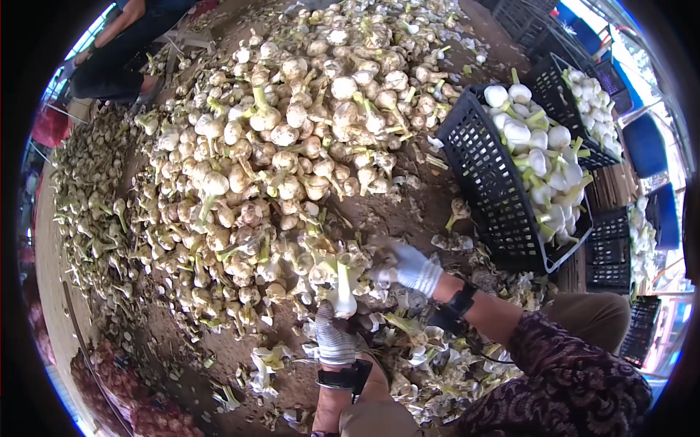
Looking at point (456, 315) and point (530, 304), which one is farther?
point (530, 304)

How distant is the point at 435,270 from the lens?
349 mm

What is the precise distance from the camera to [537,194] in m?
0.37

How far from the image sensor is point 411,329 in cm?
50.6

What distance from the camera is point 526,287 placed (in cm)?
53.1

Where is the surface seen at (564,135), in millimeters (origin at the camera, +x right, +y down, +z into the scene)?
(487, -222, 328)

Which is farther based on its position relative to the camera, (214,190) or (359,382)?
(214,190)

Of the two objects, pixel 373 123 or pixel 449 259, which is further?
pixel 449 259

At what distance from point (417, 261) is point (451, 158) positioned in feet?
1.21

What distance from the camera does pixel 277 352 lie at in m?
0.50

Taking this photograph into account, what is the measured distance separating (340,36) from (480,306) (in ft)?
2.27

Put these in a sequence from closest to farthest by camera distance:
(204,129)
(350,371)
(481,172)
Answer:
1. (350,371)
2. (204,129)
3. (481,172)

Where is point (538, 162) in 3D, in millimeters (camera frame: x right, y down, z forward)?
(348, -128, 319)

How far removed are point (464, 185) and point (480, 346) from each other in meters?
0.46

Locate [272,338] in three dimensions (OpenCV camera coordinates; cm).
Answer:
(-22.5, 28.7, 50.3)

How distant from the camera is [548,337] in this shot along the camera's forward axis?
202mm

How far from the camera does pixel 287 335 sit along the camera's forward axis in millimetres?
513

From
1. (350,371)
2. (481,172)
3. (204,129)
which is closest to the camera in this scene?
(350,371)

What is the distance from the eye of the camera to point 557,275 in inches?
21.52

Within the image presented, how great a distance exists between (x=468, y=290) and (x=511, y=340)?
0.402ft

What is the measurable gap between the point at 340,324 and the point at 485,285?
0.40 m

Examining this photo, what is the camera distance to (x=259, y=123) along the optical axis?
395 mm

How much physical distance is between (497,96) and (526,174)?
7.75 inches
